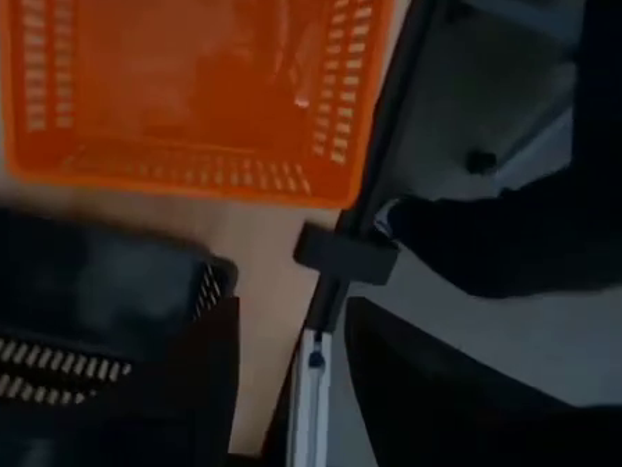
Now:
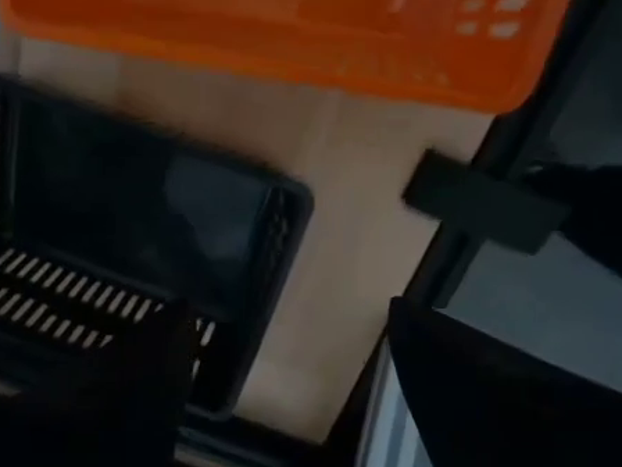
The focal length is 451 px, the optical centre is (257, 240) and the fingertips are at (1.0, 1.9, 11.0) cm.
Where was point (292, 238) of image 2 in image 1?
[223, 297]
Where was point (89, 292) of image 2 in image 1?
[55, 361]
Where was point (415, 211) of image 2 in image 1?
[303, 267]
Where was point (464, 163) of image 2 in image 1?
[330, 230]
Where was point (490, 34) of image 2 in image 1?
[332, 158]
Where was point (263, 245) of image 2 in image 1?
[199, 303]
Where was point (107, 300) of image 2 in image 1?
[72, 365]
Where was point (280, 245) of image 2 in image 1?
[215, 302]
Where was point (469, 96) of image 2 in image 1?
[325, 200]
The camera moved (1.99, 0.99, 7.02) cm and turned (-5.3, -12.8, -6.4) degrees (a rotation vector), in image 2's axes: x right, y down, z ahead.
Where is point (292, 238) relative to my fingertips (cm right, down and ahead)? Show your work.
In image 1: (223, 297)
Lens distortion: small
Without the rotation = (223, 297) rotated by (5.3, 12.8, 6.4) degrees = (320, 257)
Disparity in x = 320 − 292 = 28 px
Pixels from centre = 320 − 257 = 63 px
Depth = (focal length × move right − pixels from centre × move ahead) / disparity = (451 × 1.99 − 63 × 7.02) / 28 = (897.49 − 442.26) / 28 = 455.23 / 28 = 16.3 cm
Right of the camera = (x − centre x) × depth / focal length = (292 − 257) × 16.3 / 451 = 1.3 cm
Down from the camera = (y − centre y) × depth / focal length = (238 − 240) × 16.3 / 451 = -0.1 cm
Offset = (right, down, depth) − fingertips = (1.3, -0.1, 16.3) − (1.0, 1.9, 11.0) = (0.3, -2.0, 5.3) cm
Would the fingertips close on that exact spot? no
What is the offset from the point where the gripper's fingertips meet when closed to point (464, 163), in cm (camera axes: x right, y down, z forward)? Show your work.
In image 1: (330, 230)
Lens distortion: small
Without the rotation = (330, 230) rotated by (5.3, 12.8, 6.4) degrees = (443, 201)
Disparity in y = 201 − 163 = 38 px
Pixels from centre = 201 − 240 = -39 px
Depth = (focal length × move down − pixels from centre × move ahead) / disparity = (451 × 0.99 − (-39) × 7.02) / 38 = (446.49 − (-273.78)) / 38 = 720.27 / 38 = 19.0 cm
Right of the camera = (x − centre x) × depth / focal length = (464 − 257) × 19.0 / 451 = 8.7 cm
Down from the camera = (y − centre y) × depth / focal length = (163 − 240) × 19.0 / 451 = -3.2 cm
Offset = (right, down, depth) − fingertips = (8.7, -3.2, 19.0) − (1.0, 1.9, 11.0) = (7.7, -5.1, 8.0) cm
Would the fingertips close on that exact spot? no
